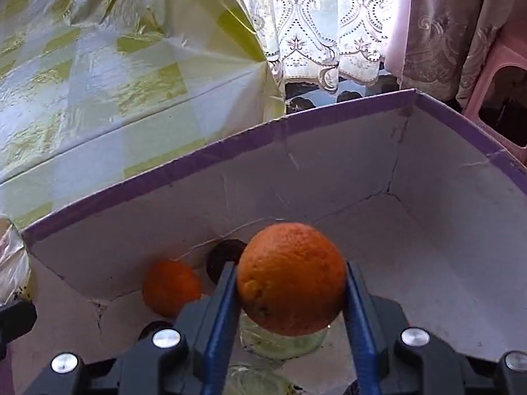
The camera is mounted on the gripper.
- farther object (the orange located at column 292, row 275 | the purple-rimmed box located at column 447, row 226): purple-rimmed box
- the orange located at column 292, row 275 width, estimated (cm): 3
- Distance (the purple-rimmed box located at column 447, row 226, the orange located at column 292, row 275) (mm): 206
